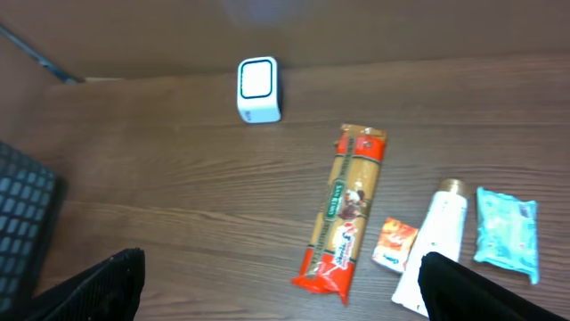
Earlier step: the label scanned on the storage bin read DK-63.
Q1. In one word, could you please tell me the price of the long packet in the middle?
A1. Unknown

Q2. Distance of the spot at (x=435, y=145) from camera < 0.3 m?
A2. Nope

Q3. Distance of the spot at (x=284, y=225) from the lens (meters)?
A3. 0.547 m

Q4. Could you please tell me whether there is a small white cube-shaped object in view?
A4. Yes, there is one.

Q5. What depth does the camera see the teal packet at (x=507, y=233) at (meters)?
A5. 0.430 m

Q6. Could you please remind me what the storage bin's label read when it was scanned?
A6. It read DK-63.

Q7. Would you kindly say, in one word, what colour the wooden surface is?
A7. Brown

